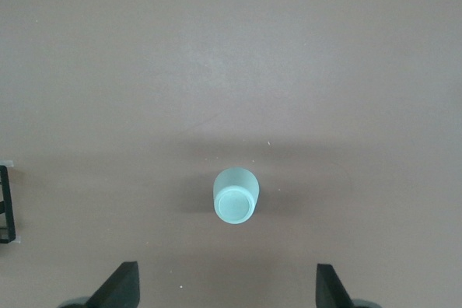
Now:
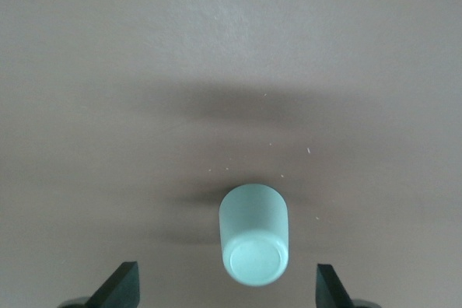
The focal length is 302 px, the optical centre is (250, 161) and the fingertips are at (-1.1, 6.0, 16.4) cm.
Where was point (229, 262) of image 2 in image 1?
[218, 206]
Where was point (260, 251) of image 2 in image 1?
[237, 199]
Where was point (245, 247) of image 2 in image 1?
[227, 196]
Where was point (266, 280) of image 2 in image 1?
[241, 219]
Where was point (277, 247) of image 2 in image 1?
[247, 198]
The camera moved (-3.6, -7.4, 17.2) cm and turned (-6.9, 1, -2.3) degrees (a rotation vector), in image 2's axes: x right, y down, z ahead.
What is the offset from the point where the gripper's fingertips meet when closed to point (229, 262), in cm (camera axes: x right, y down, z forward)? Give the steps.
In image 1: (218, 206)
Lens distortion: small
Without the rotation = (218, 206) rotated by (6.9, -1, 2.3) degrees = (212, 168)
Disparity in y = 168 - 262 = -94 px
Pixels from centre = 168 - 161 = 7 px
Depth = (focal length * move down - pixels from centre * move ahead) / disparity = (302 * (-7.4) - 7 * 17.2) / (-94) = (-2234.8 - 120.4) / (-94) = -2355.2 / (-94) = 25.1 cm
Right of the camera = (x - centre x) * depth / focal length = (229 - 250) * 25.1 / 302 = -1.7 cm
Down from the camera = (y - centre y) * depth / focal length = (262 - 161) * 25.1 / 302 = 8.4 cm
Offset = (right, down, depth) - fingertips = (-1.7, 8.4, 25.1) - (-1.1, 6.0, 16.4) = (-0.6, 2.4, 8.7) cm
Would the fingertips close on that exact spot? no
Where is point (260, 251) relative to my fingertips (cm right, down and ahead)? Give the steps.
In image 1: (237, 199)
Lens distortion: small
Without the rotation = (237, 199) rotated by (6.9, -1, 2.3) degrees = (231, 162)
Disparity in y = 162 - 251 = -89 px
Pixels from centre = 162 - 161 = 1 px
Depth = (focal length * move down - pixels from centre * move ahead) / disparity = (302 * (-7.4) - 1 * 17.2) / (-89) = (-2234.8 - 17.2) / (-89) = -2252 / (-89) = 25.3 cm
Right of the camera = (x - centre x) * depth / focal length = (260 - 250) * 25.3 / 302 = 0.8 cm
Down from the camera = (y - centre y) * depth / focal length = (251 - 161) * 25.3 / 302 = 7.5 cm
Offset = (right, down, depth) - fingertips = (0.8, 7.5, 25.3) - (-1.1, 6.0, 16.4) = (1.9, 1.5, 8.9) cm
Would the fingertips close on that exact spot? no
